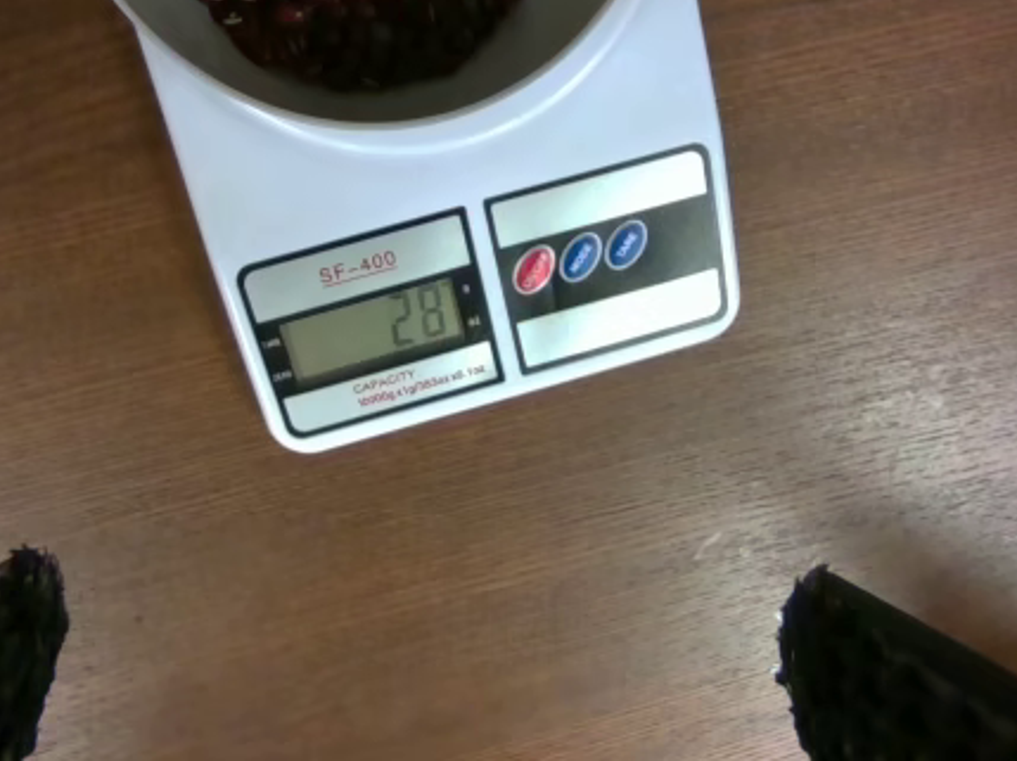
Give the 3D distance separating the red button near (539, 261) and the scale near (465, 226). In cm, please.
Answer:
2.5 centimeters.
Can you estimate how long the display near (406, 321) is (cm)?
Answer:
5.2 centimeters.
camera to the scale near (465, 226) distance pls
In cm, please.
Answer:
22.3 centimeters.
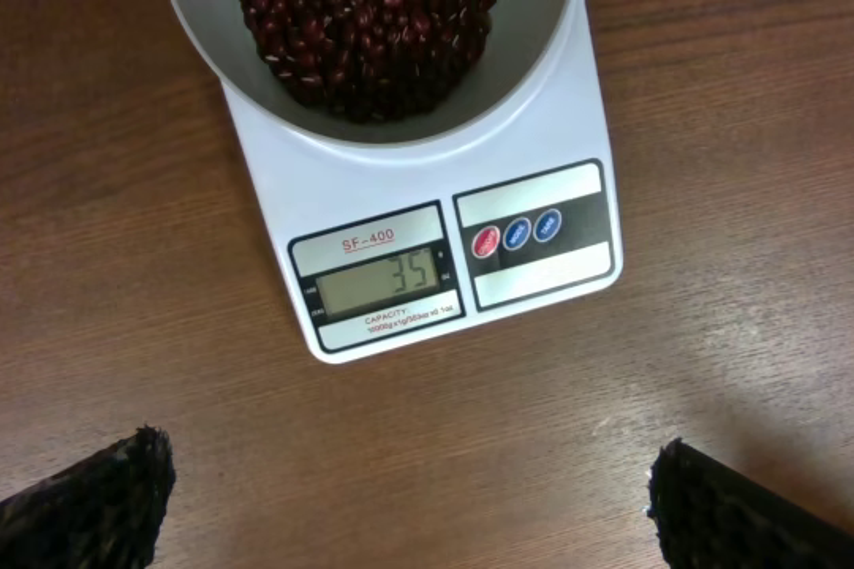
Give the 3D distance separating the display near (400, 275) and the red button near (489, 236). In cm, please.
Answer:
4.3 centimeters.
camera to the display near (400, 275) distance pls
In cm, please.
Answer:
22.9 centimeters.
